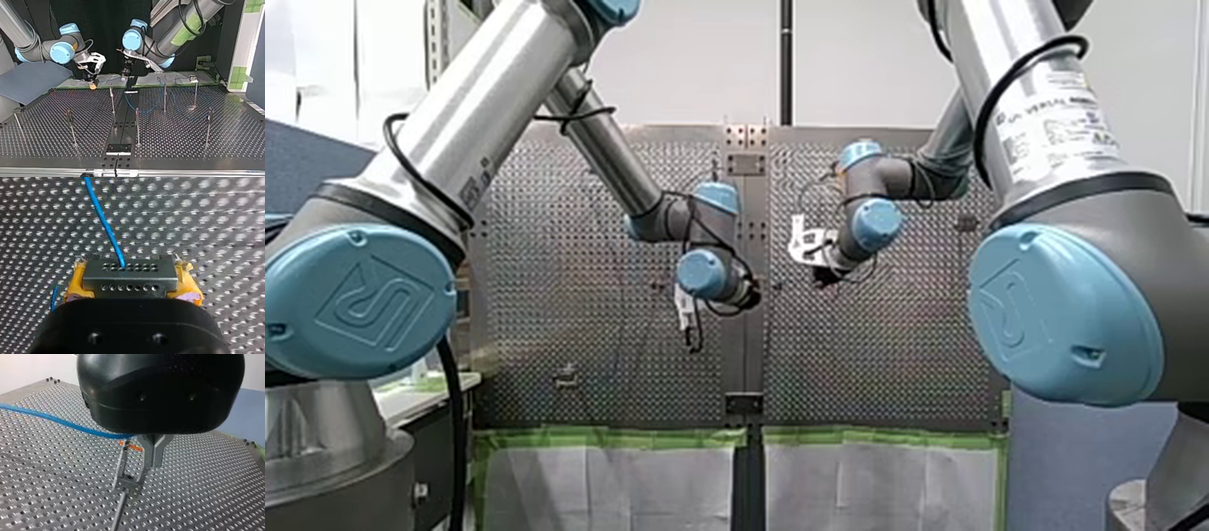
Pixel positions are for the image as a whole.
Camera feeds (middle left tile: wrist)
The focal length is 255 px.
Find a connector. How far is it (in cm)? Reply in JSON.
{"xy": [128, 269], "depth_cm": 12.2}
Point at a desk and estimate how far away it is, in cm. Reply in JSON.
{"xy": [226, 215], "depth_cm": 29.1}
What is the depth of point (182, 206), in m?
0.304
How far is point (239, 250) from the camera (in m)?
0.300
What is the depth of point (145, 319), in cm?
7.8
